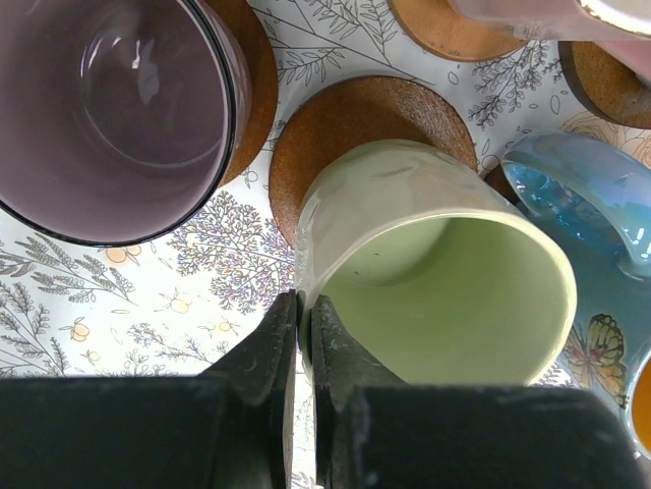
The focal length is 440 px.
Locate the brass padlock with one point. Not in the image
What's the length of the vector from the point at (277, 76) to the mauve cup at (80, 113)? Roughly 9.2 cm
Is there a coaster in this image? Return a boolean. True
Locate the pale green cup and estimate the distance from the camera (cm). (437, 295), 20.4 cm
